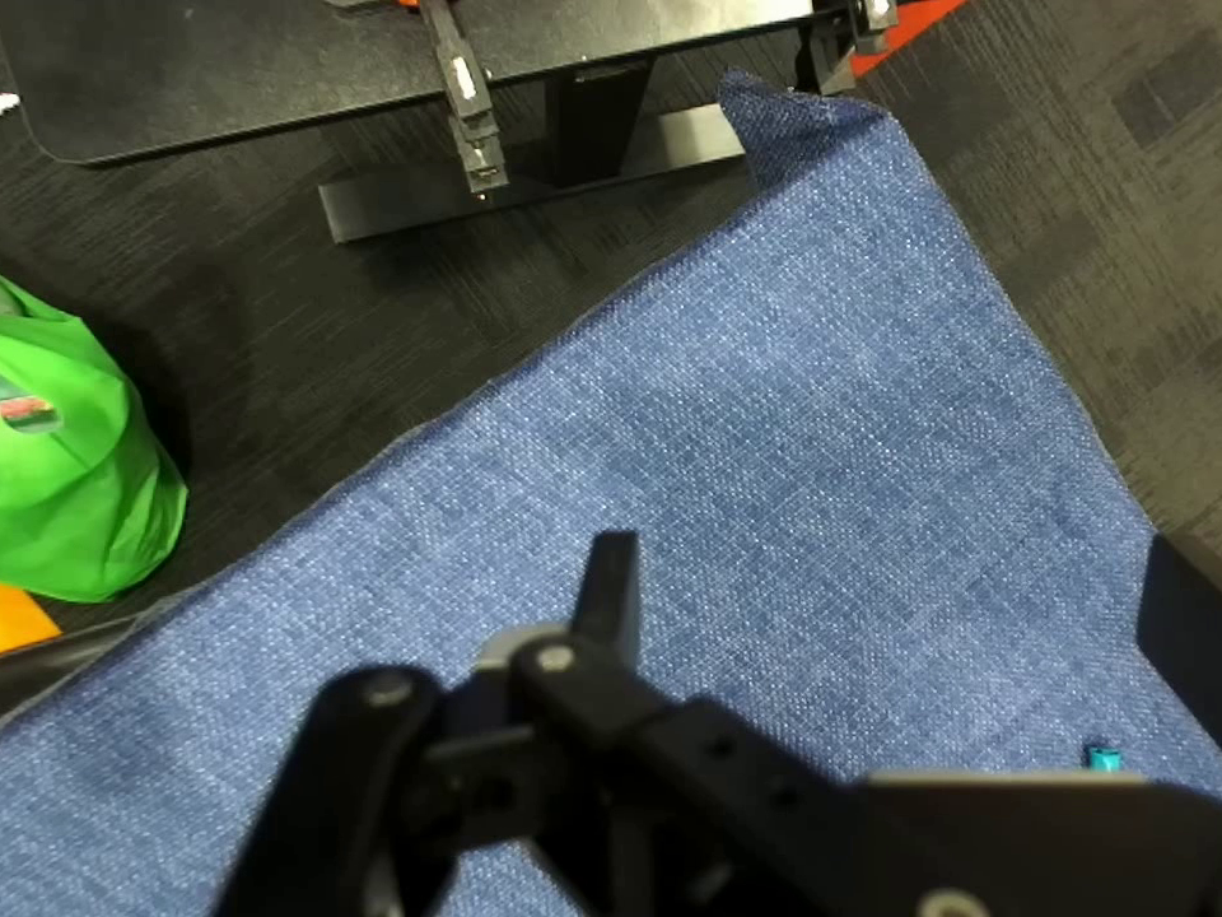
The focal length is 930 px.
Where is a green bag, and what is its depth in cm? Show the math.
Pixel: (40, 511)
Edge pixels: (38, 299), (38, 592)
Span in pixels = 592 - 299 = 293 px
Actual span ≈ 30.8 cm
Depth = focal length * actual span / span in pixels = 930 * 30.8 / 293 = 97.8 cm
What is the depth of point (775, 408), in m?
0.512
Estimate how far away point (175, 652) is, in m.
0.469
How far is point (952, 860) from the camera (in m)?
0.076
